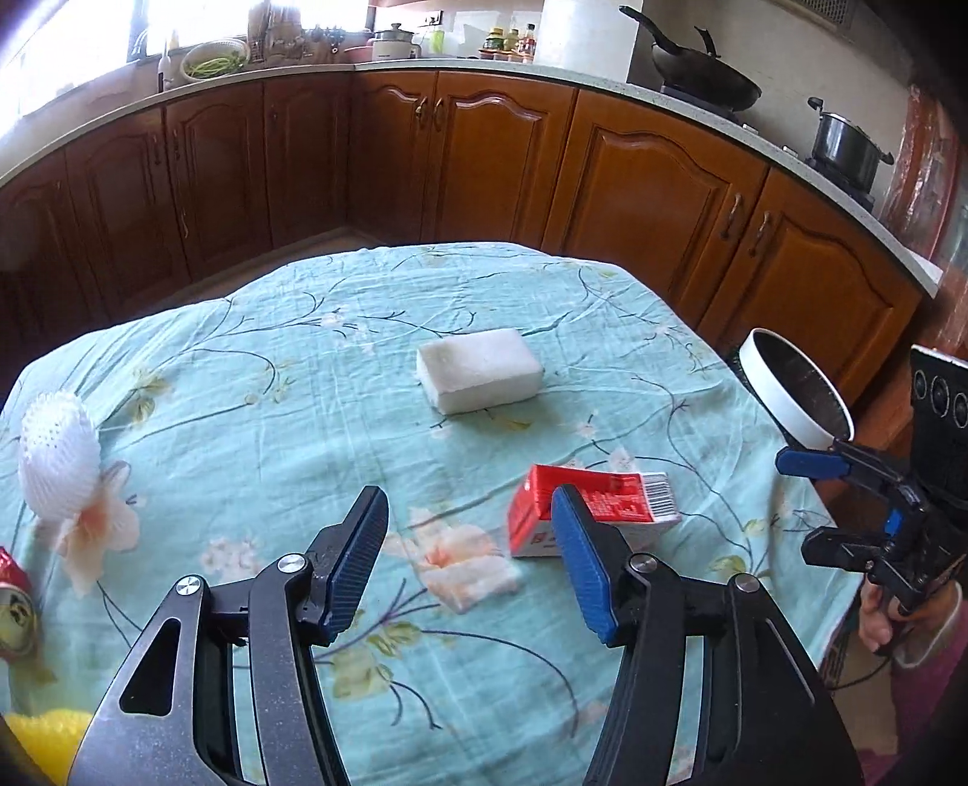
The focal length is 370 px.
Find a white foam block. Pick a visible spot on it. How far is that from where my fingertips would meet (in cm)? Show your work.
Where the fingertips would meet: at (465, 494), depth ≈ 13.1 cm
White foam block: at (469, 372), depth ≈ 24.3 cm
Forward = object depth - fingertip depth = 24.3 - 13.1 = 11.2 cm
Right of the fingertips ≈ 0.2 cm
Down from the fingertips ≈ -5.1 cm
Straight-line distance = sqrt(forward^2 + right^2 + down^2) = sqrt(11.2^2 + 0.2^2 + (-5.1)^2) = 12.3 cm
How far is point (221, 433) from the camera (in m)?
0.212
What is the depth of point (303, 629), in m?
0.061
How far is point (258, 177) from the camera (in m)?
0.999
